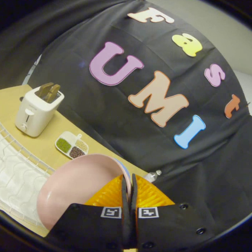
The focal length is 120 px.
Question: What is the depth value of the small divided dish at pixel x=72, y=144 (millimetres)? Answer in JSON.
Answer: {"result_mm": 539}

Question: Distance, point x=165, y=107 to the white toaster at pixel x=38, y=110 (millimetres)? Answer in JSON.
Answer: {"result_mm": 711}

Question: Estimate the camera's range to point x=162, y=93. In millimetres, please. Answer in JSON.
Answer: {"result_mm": 714}

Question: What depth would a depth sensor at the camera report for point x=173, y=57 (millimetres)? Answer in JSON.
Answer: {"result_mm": 614}

